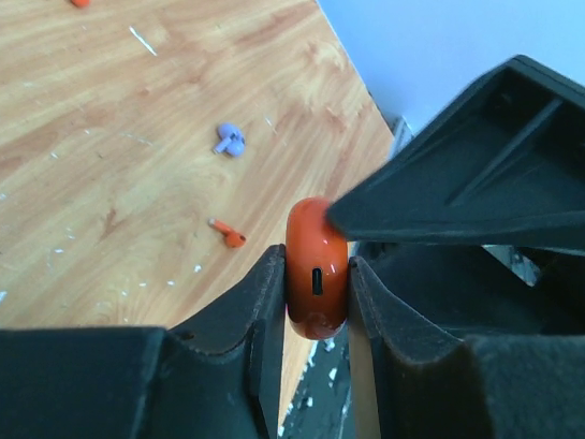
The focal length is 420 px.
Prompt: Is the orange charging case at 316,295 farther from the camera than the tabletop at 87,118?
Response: no

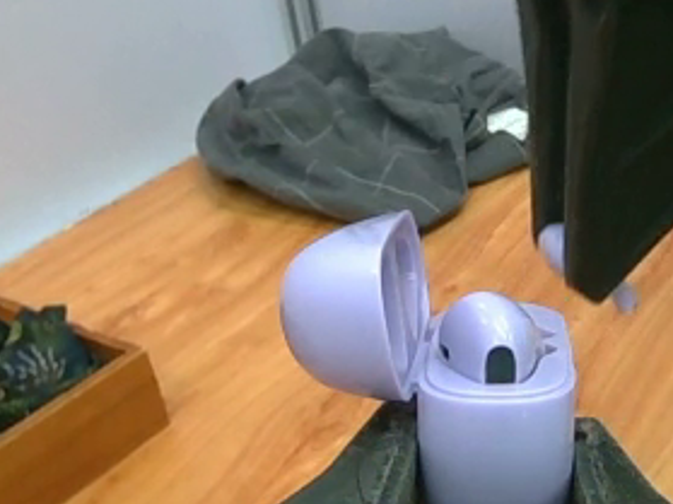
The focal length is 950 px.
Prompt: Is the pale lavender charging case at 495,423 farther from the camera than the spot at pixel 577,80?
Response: no

